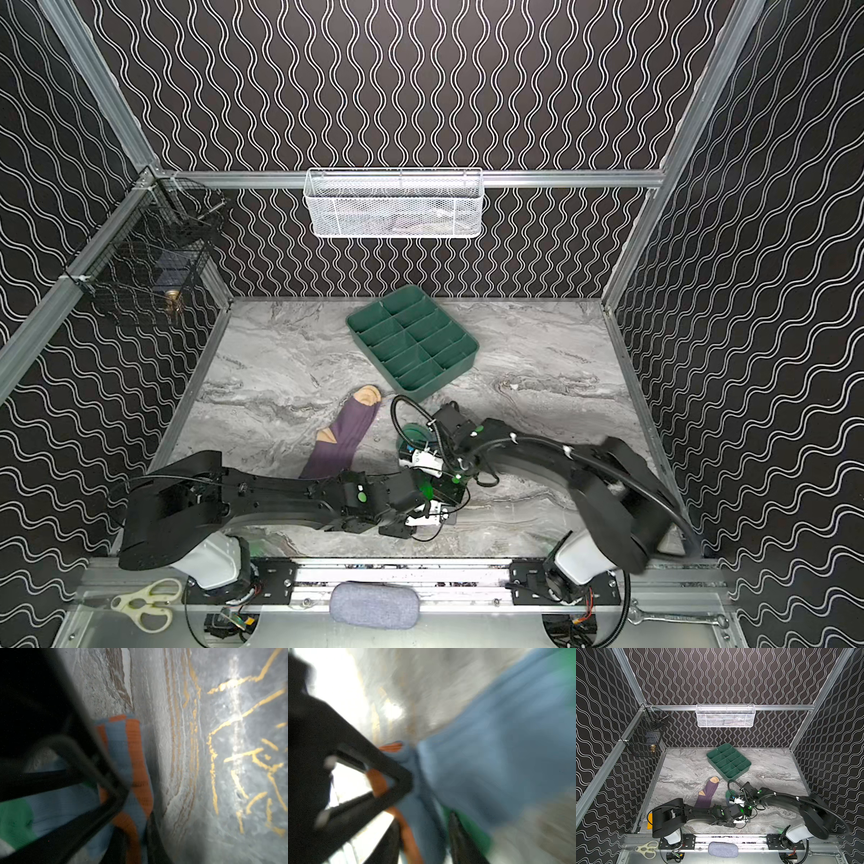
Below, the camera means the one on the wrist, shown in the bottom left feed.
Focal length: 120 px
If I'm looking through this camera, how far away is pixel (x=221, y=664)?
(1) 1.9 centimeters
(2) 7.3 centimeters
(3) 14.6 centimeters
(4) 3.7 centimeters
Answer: 2
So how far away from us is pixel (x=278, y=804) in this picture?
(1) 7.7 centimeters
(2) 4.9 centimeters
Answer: 1
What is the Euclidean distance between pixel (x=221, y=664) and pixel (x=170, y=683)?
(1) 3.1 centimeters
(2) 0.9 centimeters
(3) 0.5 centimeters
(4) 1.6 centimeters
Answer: 1
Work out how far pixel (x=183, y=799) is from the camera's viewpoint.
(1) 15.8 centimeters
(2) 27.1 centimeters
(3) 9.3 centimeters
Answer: 3
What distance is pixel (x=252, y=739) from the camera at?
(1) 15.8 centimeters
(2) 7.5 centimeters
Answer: 2
